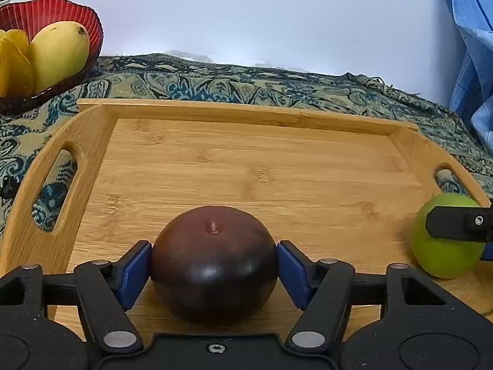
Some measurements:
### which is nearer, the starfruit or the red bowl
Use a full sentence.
Of the starfruit and the red bowl, the shallower in depth is the starfruit.

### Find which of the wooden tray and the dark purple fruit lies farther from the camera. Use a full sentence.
Between the wooden tray and the dark purple fruit, the more distant from the lens is the wooden tray.

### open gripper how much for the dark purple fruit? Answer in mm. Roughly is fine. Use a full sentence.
The width across the dark purple fruit works out to 56 mm.

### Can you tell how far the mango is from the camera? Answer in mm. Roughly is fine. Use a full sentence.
From the viewpoint of this photo, the mango is 330 mm away.

